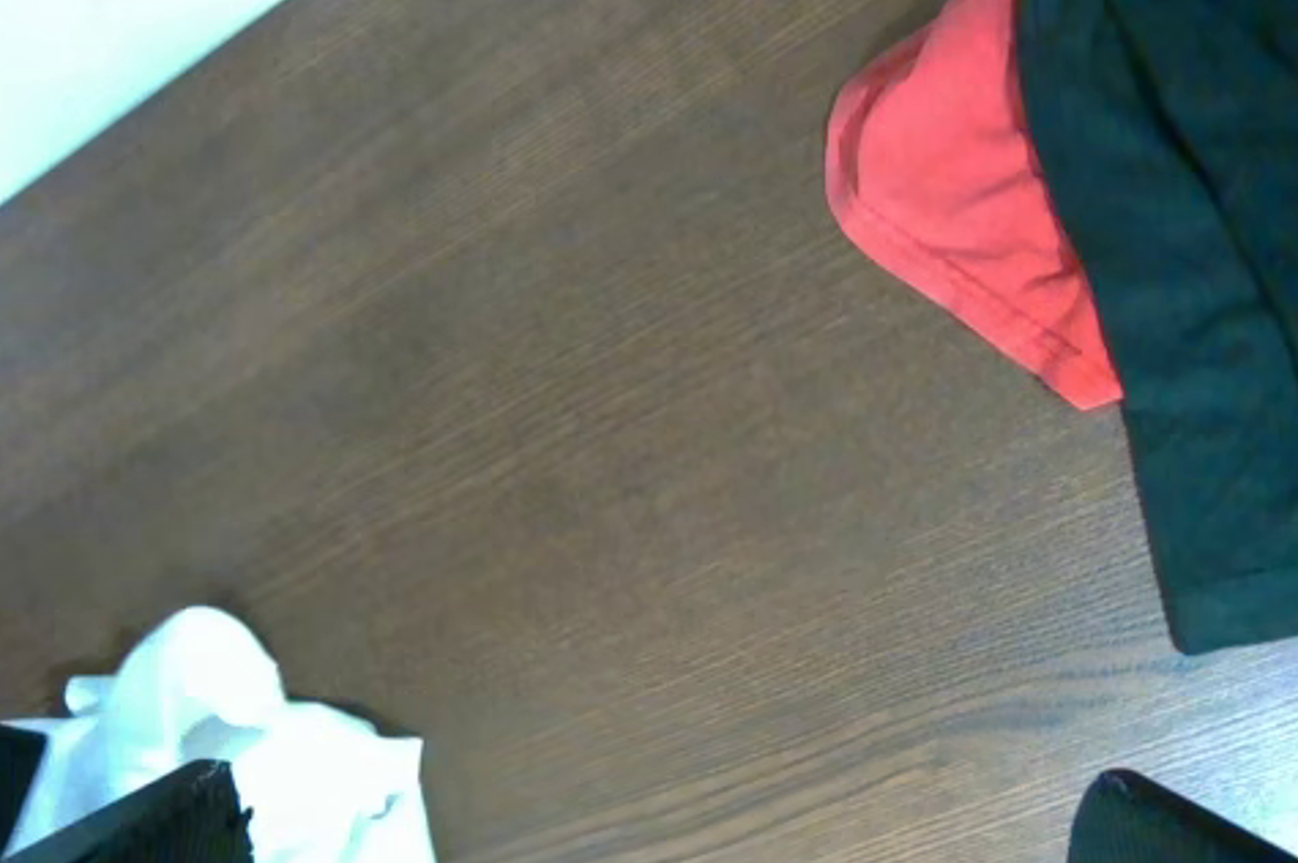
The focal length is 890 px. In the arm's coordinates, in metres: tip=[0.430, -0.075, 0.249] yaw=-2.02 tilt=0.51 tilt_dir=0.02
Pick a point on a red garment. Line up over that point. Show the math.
Red garment: at (968, 200)
Where the gripper would land: (826, 589)
Offset right in the image ≈ 0.054 m
Offset up in the image ≈ 0.147 m
Image right, in the arm's axes = (cos(yaw), sin(yaw)) = (cos(-2.02), sin(-2.02)) = (-0.434, -0.901)
Image up, in the arm's axes = (-sin(yaw), cos(yaw)) = (0.901, -0.434)
Move = offset right · image right + offset up · image up = 0.054 · (-0.434, -0.901) + 0.147 · (0.901, -0.434) = (0.109, -0.112) m
Goal = tip + move = (0.430, -0.075) + (0.109, -0.112) = (0.539, -0.187) m
Distance to move = √(0.109² + (-0.112)²) = 0.156 m
Lined up already (within 0.02 m)? 0.156 ≥ 0.02, so no
